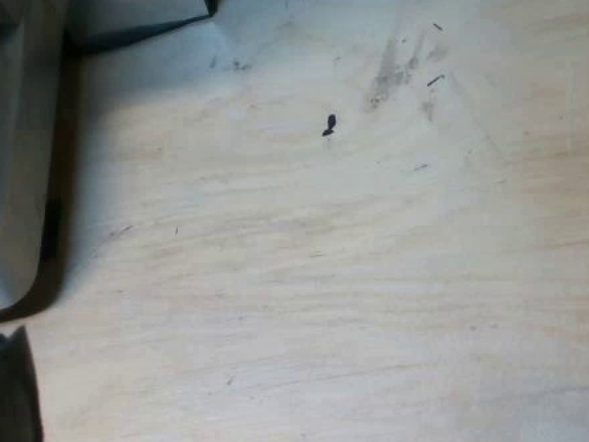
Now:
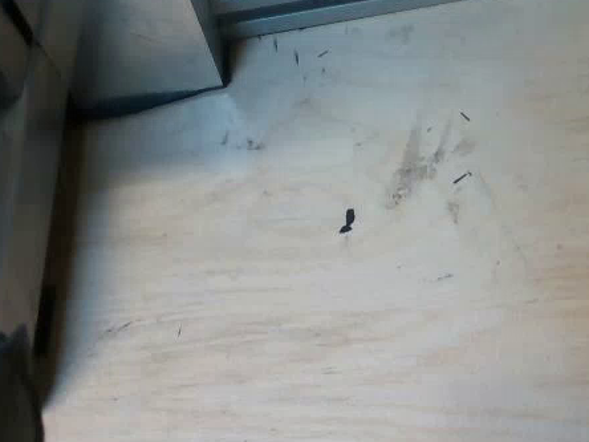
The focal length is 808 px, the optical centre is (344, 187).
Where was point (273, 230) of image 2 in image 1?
[261, 138]
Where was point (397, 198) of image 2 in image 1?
[375, 102]
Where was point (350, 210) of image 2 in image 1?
[332, 116]
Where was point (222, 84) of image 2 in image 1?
[208, 13]
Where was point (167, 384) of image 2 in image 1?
[167, 275]
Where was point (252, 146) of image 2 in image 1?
[239, 67]
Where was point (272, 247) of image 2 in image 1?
[260, 153]
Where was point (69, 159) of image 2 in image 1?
[68, 90]
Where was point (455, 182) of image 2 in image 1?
[429, 85]
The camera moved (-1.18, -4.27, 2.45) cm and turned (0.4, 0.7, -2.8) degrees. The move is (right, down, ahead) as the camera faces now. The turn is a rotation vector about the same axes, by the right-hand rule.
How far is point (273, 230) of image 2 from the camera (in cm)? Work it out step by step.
Same point in image 1: (261, 138)
Lens distortion: small
Corrected for the turn = (261, 138) rotated by (-0.4, -0.7, 2.8) degrees = (253, 139)
Shift in y = 139 - 230 = -91 px
Pixels from centre = 139 - 187 = -48 px
Depth = (focal length · move down - pixels from centre · move ahead) / shift = (808 · (-4.27) - (-48) · 2.45) / (-91) = (-3450.16 - (-117.6)) / (-91) = -3332.56 / (-91) = 36.6 cm
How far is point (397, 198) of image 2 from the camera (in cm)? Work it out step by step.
Same point in image 1: (375, 102)
Lens distortion: small
Corrected for the turn = (375, 102) rotated by (-0.4, -0.7, 2.8) degrees = (369, 109)
Shift in y = 109 - 198 = -89 px
Pixels from centre = 109 - 187 = -78 px
Depth = (focal length · move down - pixels from centre · move ahead) / shift = (808 · (-4.27) - (-78) · 2.45) / (-89) = (-3450.16 - (-191.1)) / (-89) = -3259.06 / (-89) = 36.6 cm
